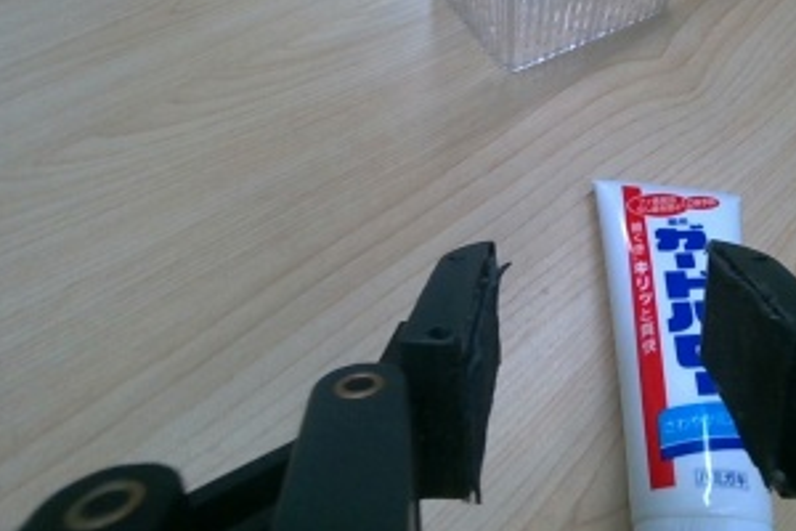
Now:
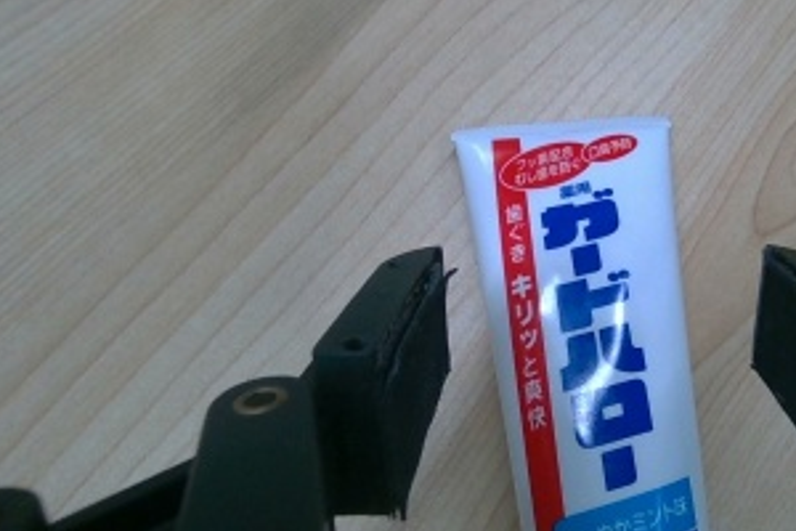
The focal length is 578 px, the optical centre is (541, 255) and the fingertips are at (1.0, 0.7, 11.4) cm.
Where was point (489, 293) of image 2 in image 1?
[615, 272]
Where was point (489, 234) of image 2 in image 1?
[618, 236]
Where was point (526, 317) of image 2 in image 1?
[644, 285]
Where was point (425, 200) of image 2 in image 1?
[566, 220]
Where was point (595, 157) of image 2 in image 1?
[691, 206]
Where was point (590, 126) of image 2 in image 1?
[687, 190]
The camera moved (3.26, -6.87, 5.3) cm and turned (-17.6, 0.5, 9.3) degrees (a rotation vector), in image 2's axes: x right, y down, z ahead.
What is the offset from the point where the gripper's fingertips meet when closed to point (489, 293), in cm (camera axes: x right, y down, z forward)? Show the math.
Same point in image 1: (615, 272)
Lens distortion: small
Corrected for the turn = (615, 272) rotated by (17.6, -0.5, -9.3) degrees = (600, 78)
Disparity in y = 78 − 293 = -215 px
Pixels from centre = 78 − 255 = -177 px
Depth = (focal length × move down − pixels from centre × move ahead) / disparity = (578 × (-6.87) − (-177) × 5.3) / (-215) = (-3970.86 − (-938.1)) / (-215) = -3032.76 / (-215) = 14.1 cm
Right of the camera = (x − centre x) × depth / focal length = (489 − 541) × 14.1 / 578 = -1.3 cm
Down from the camera = (y − centre y) × depth / focal length = (293 − 255) × 14.1 / 578 = 0.9 cm
Offset = (right, down, depth) − fingertips = (-1.3, 0.9, 14.1) − (1.0, 0.7, 11.4) = (-2.3, 0.2, 2.7) cm
If I closed now, would that point be between the fingertips? no
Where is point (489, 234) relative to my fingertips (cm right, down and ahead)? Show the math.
Same point in image 1: (618, 236)
Lens distortion: small
Corrected for the turn = (618, 236) rotated by (17.6, -0.5, -9.3) degrees = (598, 38)
Disparity in y = 38 − 234 = -196 px
Pixels from centre = 38 − 255 = -217 px
Depth = (focal length × move down − pixels from centre × move ahead) / disparity = (578 × (-6.87) − (-217) × 5.3) / (-196) = (-3970.86 − (-1150.1)) / (-196) = -2820.76 / (-196) = 14.4 cm
Right of the camera = (x − centre x) × depth / focal length = (489 − 541) × 14.4 / 578 = -1.3 cm
Down from the camera = (y − centre y) × depth / focal length = (234 − 255) × 14.4 / 578 = -0.5 cm
Offset = (right, down, depth) − fingertips = (-1.3, -0.5, 14.4) − (1.0, 0.7, 11.4) = (-2.3, -1.2, 3.0) cm
If I closed now, would that point be between the fingertips? no
